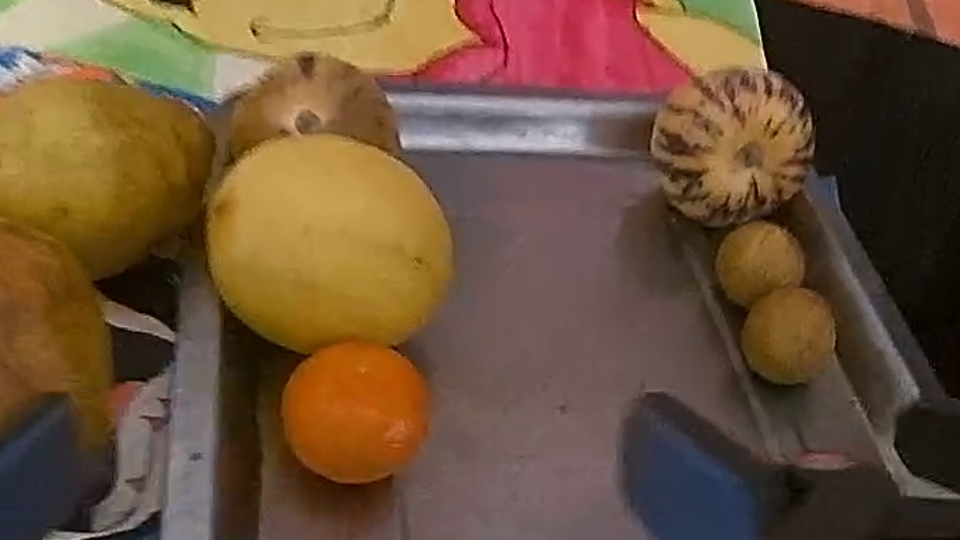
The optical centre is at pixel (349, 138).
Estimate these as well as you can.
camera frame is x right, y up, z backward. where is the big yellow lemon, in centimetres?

(-0.4, -2.1, -24.2)

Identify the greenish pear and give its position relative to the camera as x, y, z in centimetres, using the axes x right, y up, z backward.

(-6.5, -0.5, -24.9)

